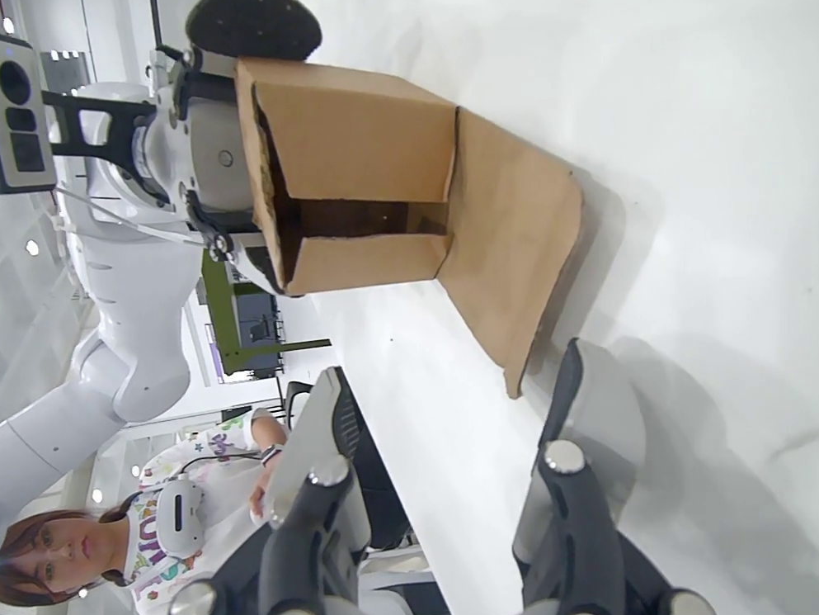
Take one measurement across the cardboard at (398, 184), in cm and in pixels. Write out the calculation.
Actual span ≈ 8.6 cm
Endpoints: (351, 287), (439, 97)
Apparent span = √((439 - 351)² + (287 - 97)²) = 209 px
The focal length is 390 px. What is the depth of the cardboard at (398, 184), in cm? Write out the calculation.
Distance = focal length · actual span / apparent span = 390 · 8.6 / 209 = 16.0 cm
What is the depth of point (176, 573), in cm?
74.0
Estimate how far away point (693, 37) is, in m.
0.071
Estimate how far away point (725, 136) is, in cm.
7.0
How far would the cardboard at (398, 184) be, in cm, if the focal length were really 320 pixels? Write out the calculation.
Distance = focal length · actual span / apparent span = 320 · 8.6 / 209 = 13.2 cm
